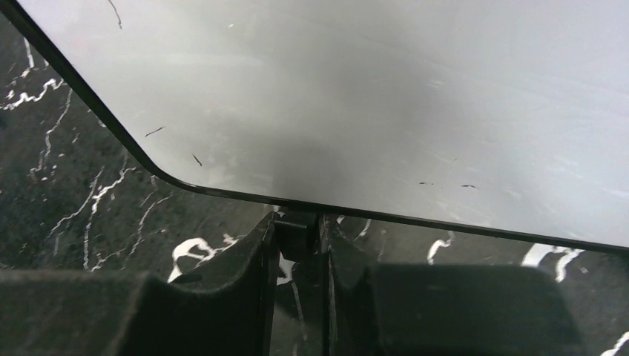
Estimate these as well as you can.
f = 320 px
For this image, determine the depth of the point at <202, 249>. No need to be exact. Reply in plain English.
In camera coordinates, the point at <202, 249> has a depth of 6 in.
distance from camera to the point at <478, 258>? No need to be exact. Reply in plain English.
The distance between the lens and the point at <478, 258> is 6 in.
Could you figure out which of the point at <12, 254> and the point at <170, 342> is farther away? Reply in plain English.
Between the point at <12, 254> and the point at <170, 342>, the greater distance from the camera belongs to the point at <12, 254>.
